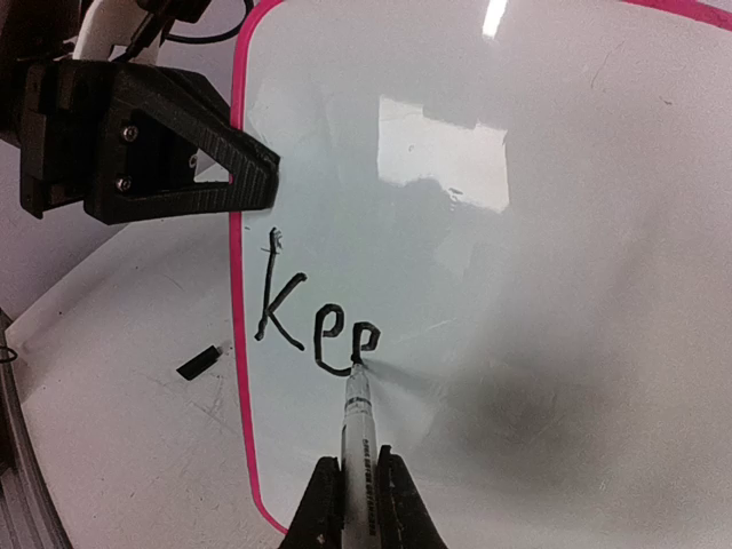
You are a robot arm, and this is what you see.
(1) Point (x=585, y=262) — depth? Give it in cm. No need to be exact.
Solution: around 10 cm
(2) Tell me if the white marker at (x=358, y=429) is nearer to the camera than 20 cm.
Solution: yes
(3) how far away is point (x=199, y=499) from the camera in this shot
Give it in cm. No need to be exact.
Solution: around 25 cm
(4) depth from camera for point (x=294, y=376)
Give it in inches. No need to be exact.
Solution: around 6 in
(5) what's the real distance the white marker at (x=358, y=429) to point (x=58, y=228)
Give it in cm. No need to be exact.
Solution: around 59 cm
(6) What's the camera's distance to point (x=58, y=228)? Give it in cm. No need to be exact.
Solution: around 47 cm
